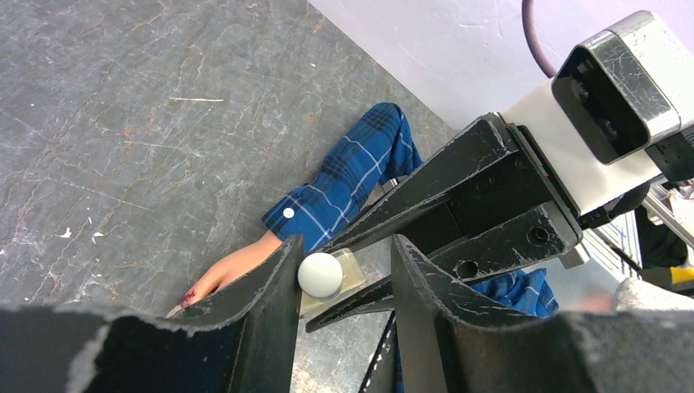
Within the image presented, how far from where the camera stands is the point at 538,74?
0.67 m

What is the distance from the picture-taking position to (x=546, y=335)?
0.120 ft

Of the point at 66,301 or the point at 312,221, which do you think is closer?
the point at 66,301

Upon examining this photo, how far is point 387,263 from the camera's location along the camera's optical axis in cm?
51.9

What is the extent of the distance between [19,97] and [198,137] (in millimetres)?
179

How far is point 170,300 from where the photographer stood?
36.0 cm

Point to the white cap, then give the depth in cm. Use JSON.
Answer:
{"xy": [320, 273], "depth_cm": 12.3}

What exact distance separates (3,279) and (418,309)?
1.280 ft

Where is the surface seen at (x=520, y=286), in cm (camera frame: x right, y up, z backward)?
(25.2, -13.4, -52.8)

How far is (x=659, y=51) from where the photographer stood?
0.371 feet

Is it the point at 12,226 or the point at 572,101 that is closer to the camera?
the point at 572,101

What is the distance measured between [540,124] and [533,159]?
0.02 meters

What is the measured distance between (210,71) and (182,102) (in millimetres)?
76

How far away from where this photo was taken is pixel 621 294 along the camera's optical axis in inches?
27.87

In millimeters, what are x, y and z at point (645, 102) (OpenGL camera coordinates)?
(94, 30, -112)

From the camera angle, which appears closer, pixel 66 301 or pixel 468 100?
pixel 66 301

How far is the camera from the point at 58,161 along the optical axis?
366 millimetres

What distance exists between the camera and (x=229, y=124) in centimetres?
49.0
